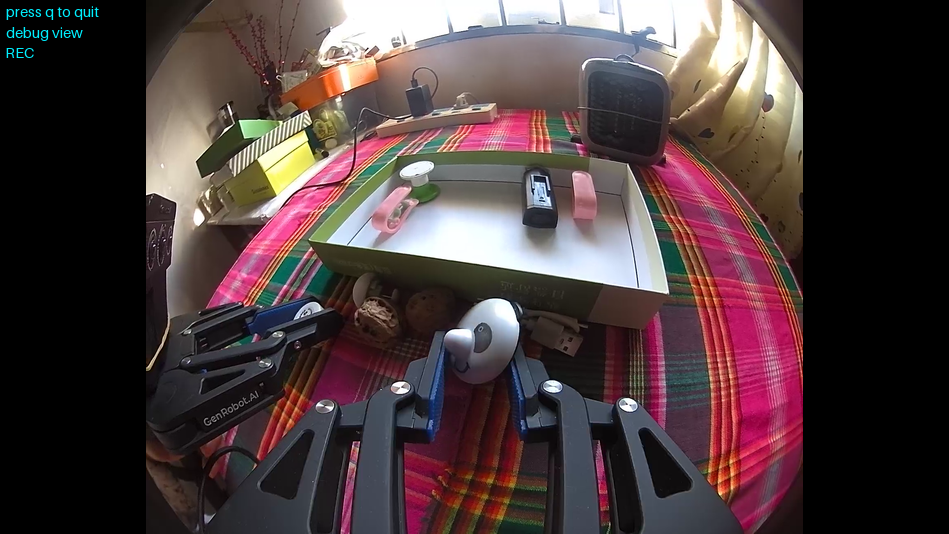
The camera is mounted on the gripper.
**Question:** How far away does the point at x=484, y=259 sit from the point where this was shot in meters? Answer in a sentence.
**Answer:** Its depth is about 0.176 meters.

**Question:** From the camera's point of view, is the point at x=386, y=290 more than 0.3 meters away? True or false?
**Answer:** false

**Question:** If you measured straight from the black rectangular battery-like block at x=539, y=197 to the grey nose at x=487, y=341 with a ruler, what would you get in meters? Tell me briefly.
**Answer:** Around 0.129 meters, point to point.

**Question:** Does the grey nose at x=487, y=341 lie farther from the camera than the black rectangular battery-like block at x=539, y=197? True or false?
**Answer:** false

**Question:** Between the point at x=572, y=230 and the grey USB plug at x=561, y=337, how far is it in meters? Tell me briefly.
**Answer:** About 0.096 meters apart.

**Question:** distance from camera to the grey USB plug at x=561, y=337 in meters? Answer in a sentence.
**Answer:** That's 0.121 meters.

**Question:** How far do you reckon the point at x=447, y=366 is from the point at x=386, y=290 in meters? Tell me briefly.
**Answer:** 0.075 meters or so.

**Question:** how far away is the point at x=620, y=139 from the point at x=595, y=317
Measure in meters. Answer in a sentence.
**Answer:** I'd say 0.244 meters.

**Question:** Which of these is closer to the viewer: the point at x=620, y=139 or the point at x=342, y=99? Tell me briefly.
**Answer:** The point at x=620, y=139, by the look of it.

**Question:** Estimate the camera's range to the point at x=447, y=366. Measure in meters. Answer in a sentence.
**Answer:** The point at x=447, y=366 sits about 0.107 meters away.

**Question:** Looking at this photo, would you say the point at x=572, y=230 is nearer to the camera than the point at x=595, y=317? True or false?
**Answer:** false

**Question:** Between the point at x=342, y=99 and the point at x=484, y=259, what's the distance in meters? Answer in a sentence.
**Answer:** They're about 0.609 meters apart.

